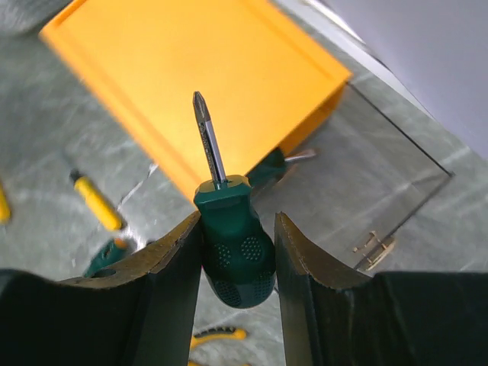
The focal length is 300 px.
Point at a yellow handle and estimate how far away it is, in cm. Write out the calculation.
Location: (107, 215)
Edges: (78, 179), (118, 229)
Apparent size = sqrt((118 - 78)**2 + (229 - 179)**2) = 64 px
Physical size ~ 8.5 cm
Distance = focal length * physical size / apparent size = 300 * 8.5 / 64 = 39.8 cm
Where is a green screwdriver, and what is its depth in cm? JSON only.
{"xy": [239, 266], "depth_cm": 12.9}
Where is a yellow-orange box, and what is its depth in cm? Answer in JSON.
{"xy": [270, 84], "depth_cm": 24.3}
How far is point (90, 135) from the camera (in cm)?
41.2
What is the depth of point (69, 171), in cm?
40.6
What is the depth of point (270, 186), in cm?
37.7
